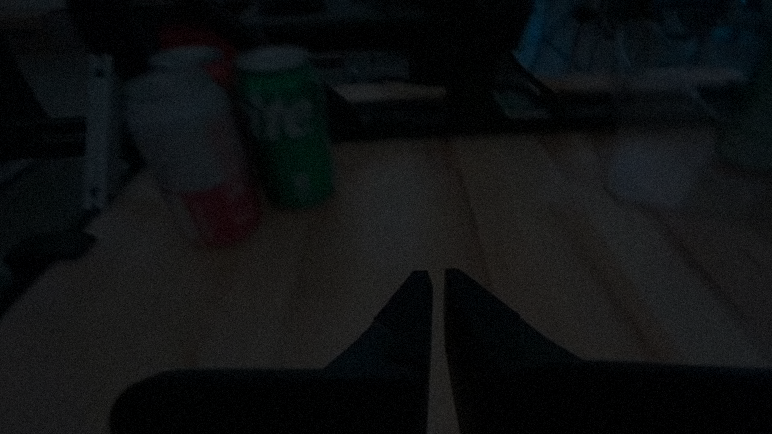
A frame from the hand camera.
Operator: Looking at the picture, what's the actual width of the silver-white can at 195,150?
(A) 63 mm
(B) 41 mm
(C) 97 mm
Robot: A
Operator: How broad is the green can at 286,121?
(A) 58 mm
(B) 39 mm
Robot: A
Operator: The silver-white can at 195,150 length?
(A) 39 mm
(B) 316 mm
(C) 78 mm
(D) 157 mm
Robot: D
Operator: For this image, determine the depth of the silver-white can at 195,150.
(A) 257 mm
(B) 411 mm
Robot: A
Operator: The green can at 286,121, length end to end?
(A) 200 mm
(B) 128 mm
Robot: B
